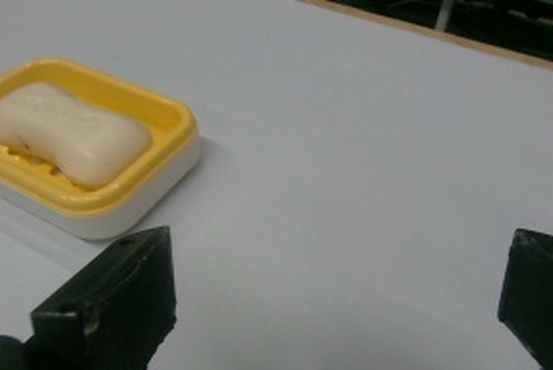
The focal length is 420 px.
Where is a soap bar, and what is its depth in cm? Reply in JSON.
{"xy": [49, 126], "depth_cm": 22.2}
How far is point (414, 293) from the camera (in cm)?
21.7
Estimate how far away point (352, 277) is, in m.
0.221
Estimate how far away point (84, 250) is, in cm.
22.3
